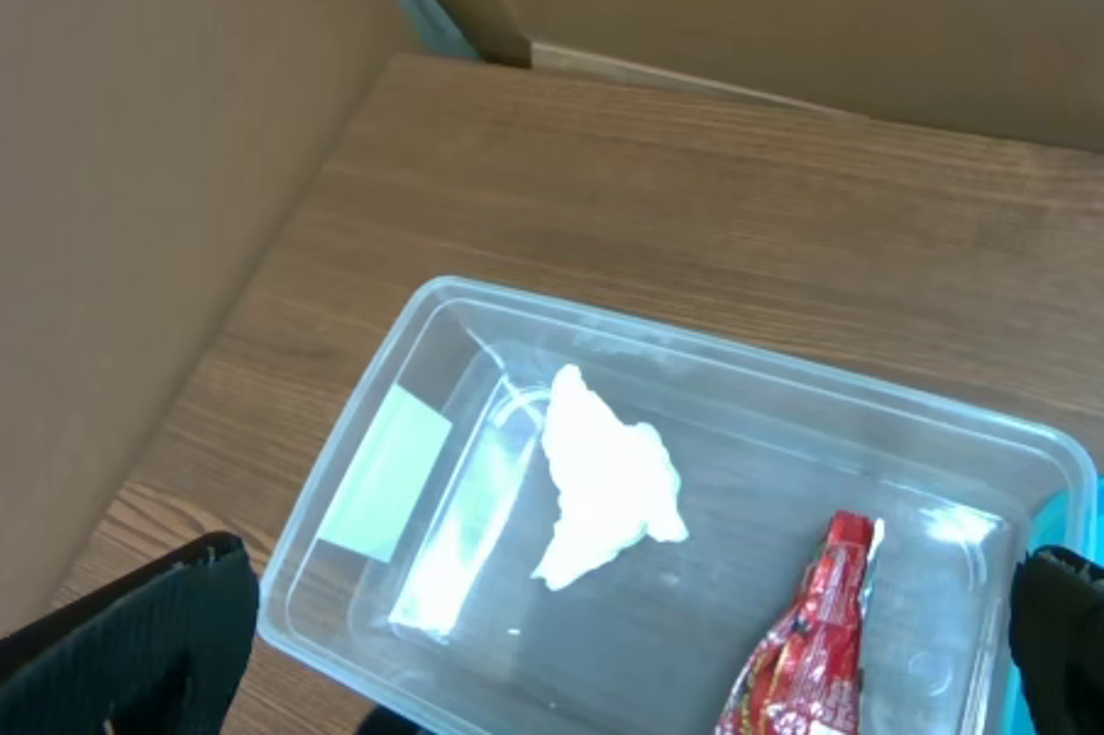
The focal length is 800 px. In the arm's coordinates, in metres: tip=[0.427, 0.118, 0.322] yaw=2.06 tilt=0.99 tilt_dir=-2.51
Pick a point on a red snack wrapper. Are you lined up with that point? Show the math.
Red snack wrapper: pixel (799, 684)
Going straight down, the gripper lands at: (773, 701)
Offset right in the picture ≈ 0.013 m
Offset up in the picture ≈ 0.007 m
Picture right, in the arm's axes = (cos(yaw), sin(yaw)) = (cos(2.06), sin(2.06)) = (-0.470, 0.883)
Picture up, in the arm's axes = (-sin(yaw), cos(yaw)) = (-0.883, -0.470)
Move = offset right * picture right + offset up * picture up = 0.013 * (-0.470, 0.883) + 0.007 * (-0.883, -0.470) = (-0.012, 0.008) m
New position = tip + move = (0.427, 0.118) + (-0.012, 0.008) = (0.415, 0.126) m
Length of the move = sqrt((-0.012)^2 + 0.008^2) = 0.014 m
Lined up (within 0.02 m)? 0.014 < 0.02, so yes
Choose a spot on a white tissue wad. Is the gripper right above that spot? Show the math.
White tissue wad: pixel (611, 467)
Going straight down, the gripper lands at: (773, 701)
Offset right in the picture ≈ -0.070 m
Offset up in the picture ≈ 0.104 m
Picture right, in the arm's axes = (cos(yaw), sin(yaw)) = (cos(2.06), sin(2.06)) = (-0.470, 0.883)
Picture up, in the arm's axes = (-sin(yaw), cos(yaw)) = (-0.883, -0.470)
Move = offset right * picture right + offset up * picture up = -0.070 * (-0.470, 0.883) + 0.104 * (-0.883, -0.470) = (-0.059, -0.111) m
New position = tip + move = (0.427, 0.118) + (-0.059, -0.111) = (0.368, 0.007) m
Length of the move = sqrt((-0.059)^2 + (-0.111)^2) = 0.126 m
Lined up (within 0.02 m)? 0.126 >= 0.02, so no
